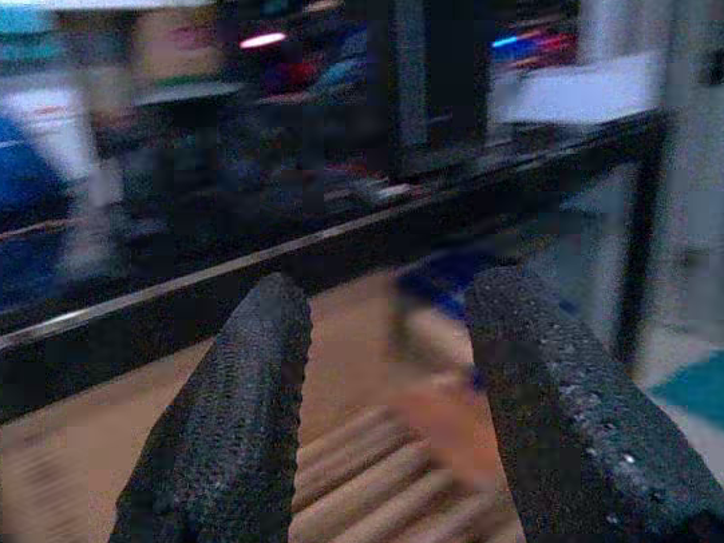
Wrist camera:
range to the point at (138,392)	53.3 cm
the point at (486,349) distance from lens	9.2 cm
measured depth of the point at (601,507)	6.0 cm
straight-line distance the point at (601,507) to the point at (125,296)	49.1 cm
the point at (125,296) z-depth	48.8 cm
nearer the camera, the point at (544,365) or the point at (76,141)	the point at (544,365)
